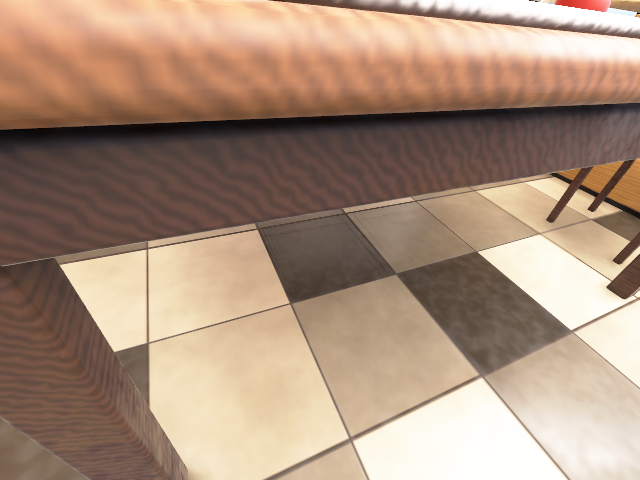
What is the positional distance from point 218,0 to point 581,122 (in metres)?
0.34

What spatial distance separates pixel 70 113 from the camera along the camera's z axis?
0.10 m

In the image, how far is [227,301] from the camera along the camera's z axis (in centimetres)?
96.9

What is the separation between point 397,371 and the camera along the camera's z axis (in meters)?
0.84

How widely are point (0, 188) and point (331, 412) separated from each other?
0.77 m

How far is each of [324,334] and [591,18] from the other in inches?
33.20

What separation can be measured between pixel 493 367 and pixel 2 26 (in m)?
1.08

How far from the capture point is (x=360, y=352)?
2.861 ft

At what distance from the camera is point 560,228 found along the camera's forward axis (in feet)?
4.92

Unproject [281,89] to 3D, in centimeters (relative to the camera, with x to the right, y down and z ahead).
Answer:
(-1.6, -6.3, 12.6)

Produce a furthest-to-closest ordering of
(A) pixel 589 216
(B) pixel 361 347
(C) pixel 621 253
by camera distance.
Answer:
1. (A) pixel 589 216
2. (C) pixel 621 253
3. (B) pixel 361 347

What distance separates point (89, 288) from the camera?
0.96 metres

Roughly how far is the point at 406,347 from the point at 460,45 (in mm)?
878

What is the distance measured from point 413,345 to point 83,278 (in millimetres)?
1078

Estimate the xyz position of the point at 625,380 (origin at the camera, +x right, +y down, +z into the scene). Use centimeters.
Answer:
(89.3, 41.1, 88.0)

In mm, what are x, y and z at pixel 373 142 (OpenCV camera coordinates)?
(36, -66, 205)

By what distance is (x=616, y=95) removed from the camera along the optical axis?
227mm

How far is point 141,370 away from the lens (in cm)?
77.6

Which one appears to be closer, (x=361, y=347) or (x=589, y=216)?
(x=361, y=347)

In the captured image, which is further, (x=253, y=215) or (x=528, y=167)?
(x=528, y=167)

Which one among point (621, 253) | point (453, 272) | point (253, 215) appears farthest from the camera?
point (621, 253)

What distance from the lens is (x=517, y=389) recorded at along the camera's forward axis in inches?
32.61

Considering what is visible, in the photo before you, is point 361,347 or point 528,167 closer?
point 528,167
